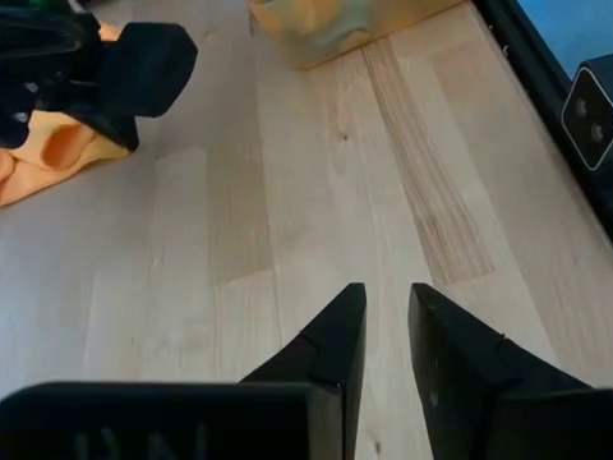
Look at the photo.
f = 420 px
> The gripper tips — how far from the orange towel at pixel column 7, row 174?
0.436 metres
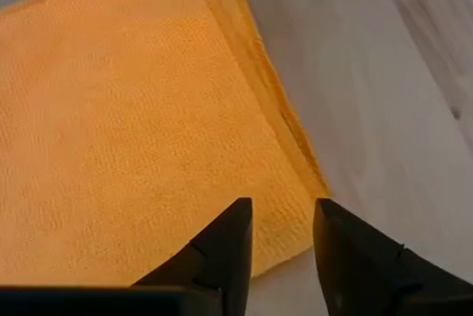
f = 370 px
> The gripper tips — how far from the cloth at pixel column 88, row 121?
0.108 metres
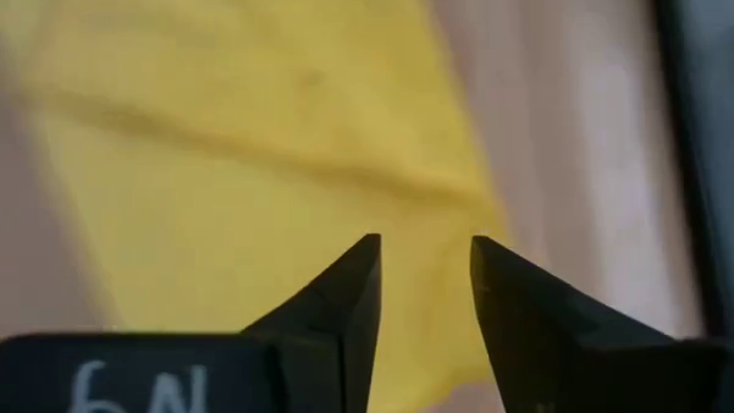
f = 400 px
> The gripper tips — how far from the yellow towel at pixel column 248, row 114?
0.125 metres
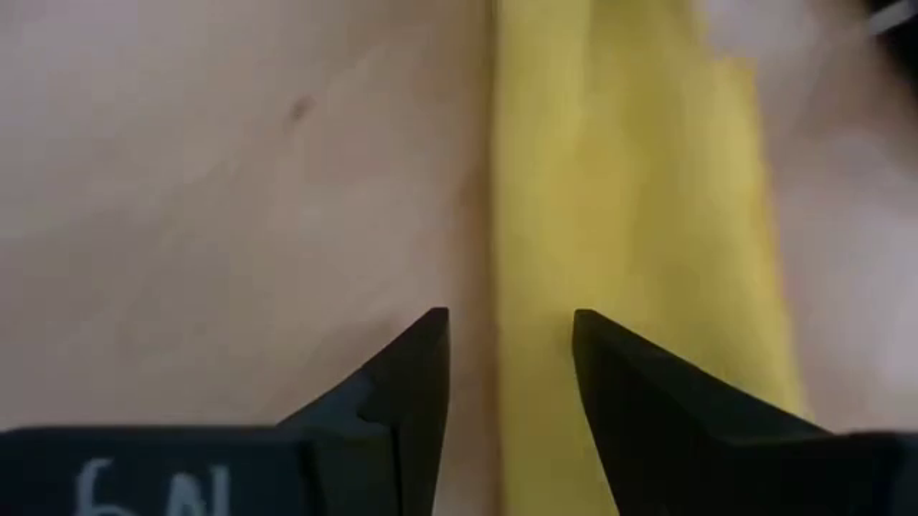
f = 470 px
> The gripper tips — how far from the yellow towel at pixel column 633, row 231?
0.075 metres
